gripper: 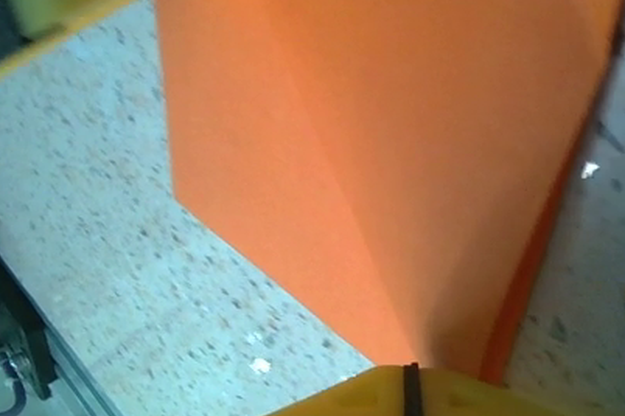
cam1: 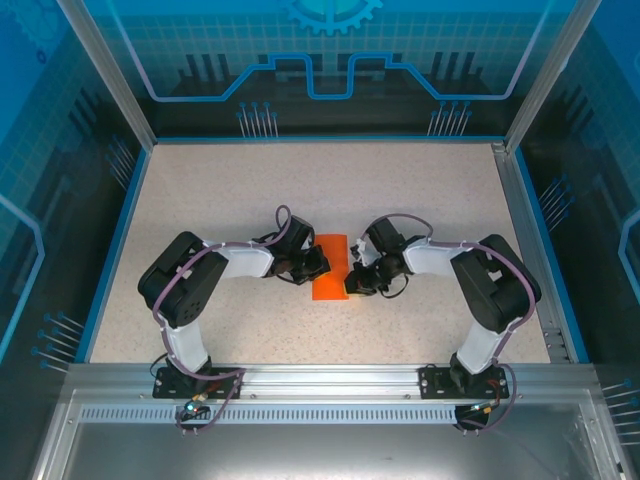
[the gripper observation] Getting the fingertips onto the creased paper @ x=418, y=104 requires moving 0.0 inches to the right, 1.7 inches up and 0.4 inches forward.
